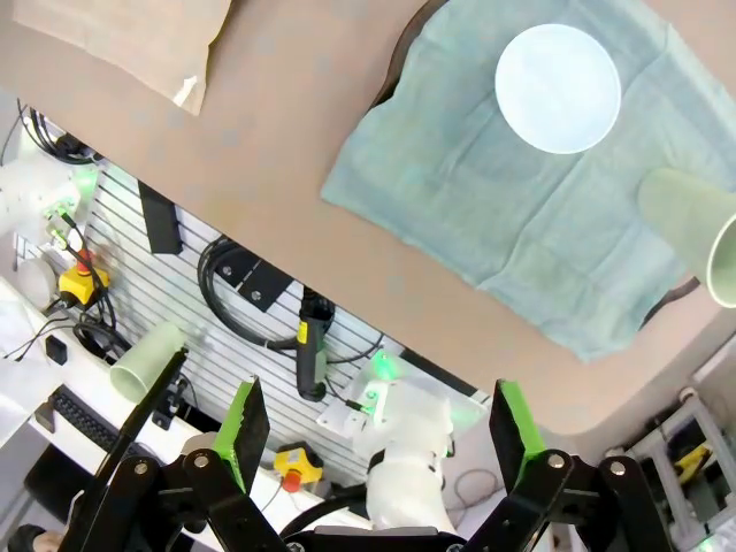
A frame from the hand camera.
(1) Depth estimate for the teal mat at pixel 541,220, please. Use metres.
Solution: 0.405 metres
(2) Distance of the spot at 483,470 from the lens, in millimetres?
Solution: 1912 millimetres
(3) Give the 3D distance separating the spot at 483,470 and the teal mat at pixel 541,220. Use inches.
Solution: 72.8 inches
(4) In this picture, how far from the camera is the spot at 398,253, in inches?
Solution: 17.9 inches
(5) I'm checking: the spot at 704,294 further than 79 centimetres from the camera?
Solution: No
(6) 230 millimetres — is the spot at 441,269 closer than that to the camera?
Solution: No
